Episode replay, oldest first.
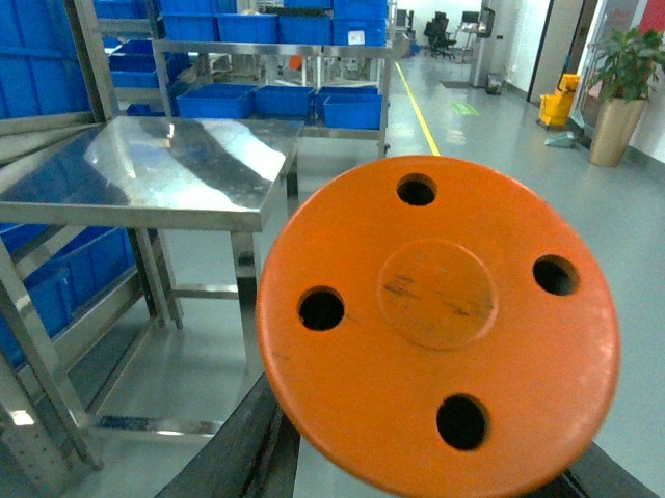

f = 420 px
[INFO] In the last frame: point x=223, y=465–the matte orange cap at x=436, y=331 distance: 4.2 cm.
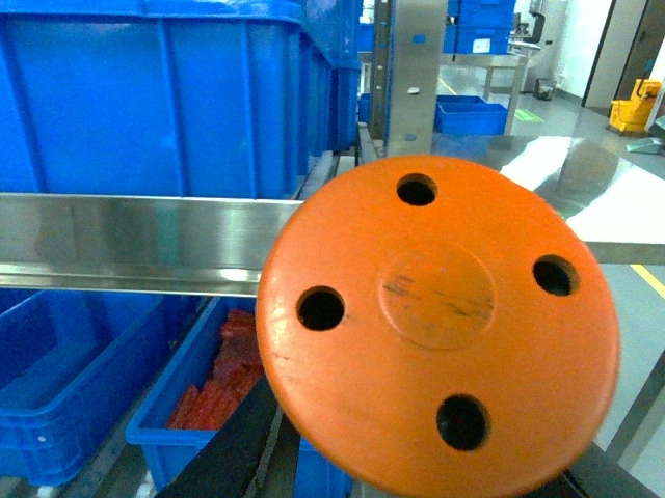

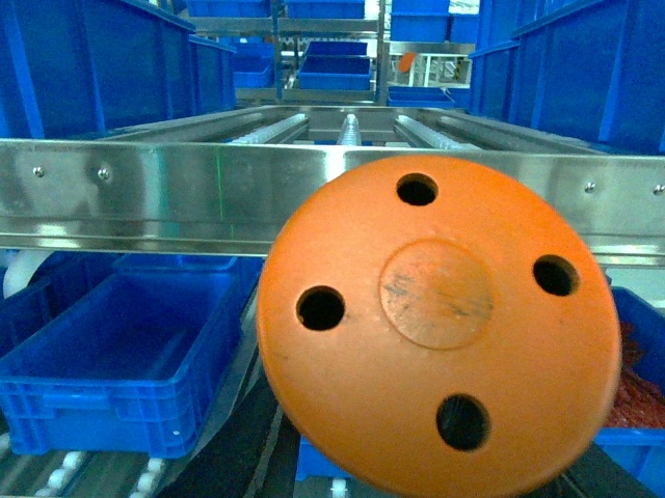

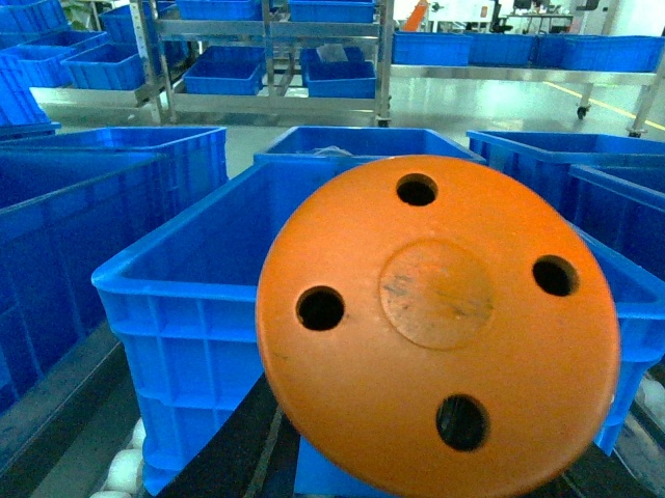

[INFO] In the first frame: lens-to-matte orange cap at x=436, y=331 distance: 7.5 cm.
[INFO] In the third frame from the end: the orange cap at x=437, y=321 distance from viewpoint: 7.4 cm.
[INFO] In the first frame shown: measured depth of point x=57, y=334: 109.6 cm.
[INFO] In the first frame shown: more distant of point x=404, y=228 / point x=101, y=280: Point x=101, y=280.
